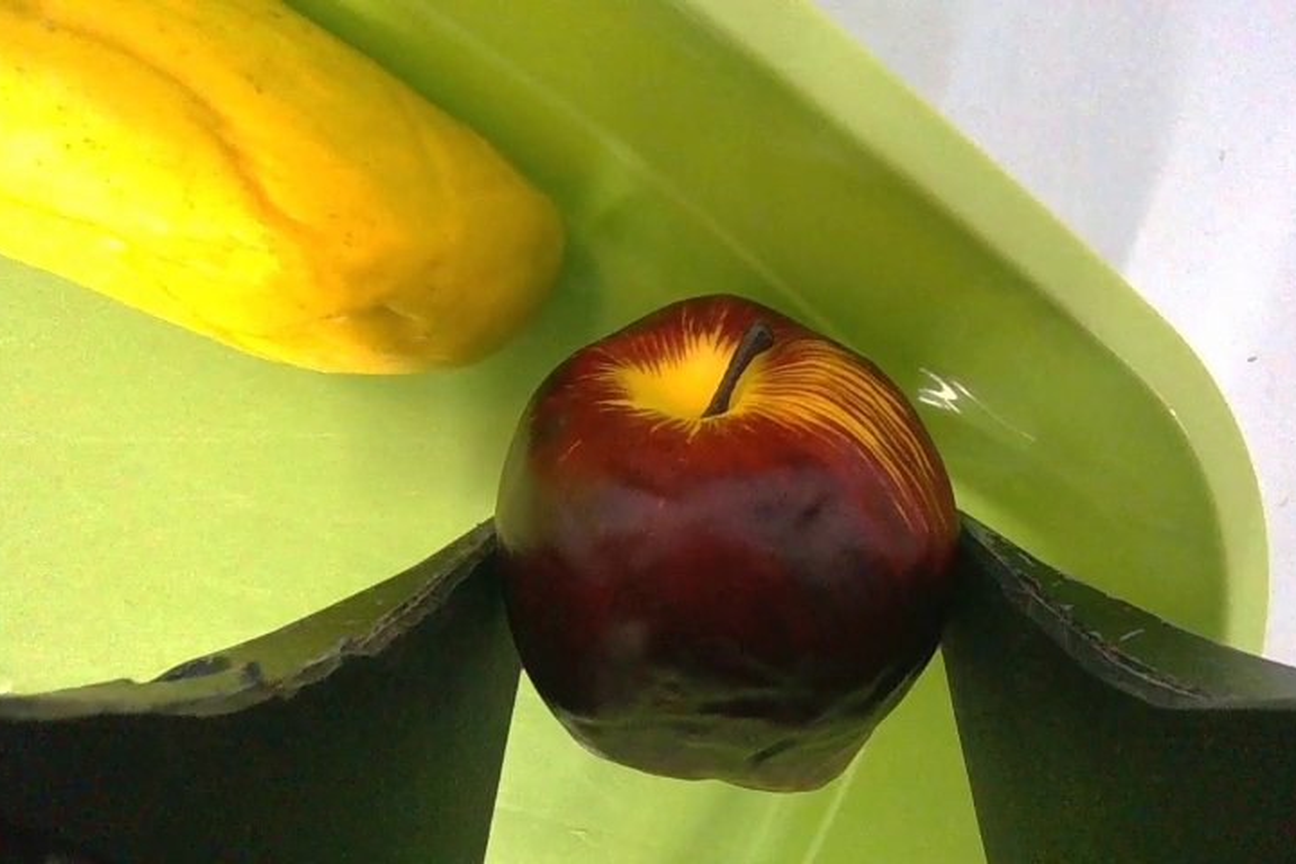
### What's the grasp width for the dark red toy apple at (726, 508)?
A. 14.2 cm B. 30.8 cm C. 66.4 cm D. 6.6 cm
D. 6.6 cm

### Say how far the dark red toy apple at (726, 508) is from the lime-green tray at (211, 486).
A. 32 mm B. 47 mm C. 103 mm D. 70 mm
C. 103 mm

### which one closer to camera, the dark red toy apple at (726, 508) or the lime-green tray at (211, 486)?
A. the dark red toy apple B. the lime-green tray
A. the dark red toy apple

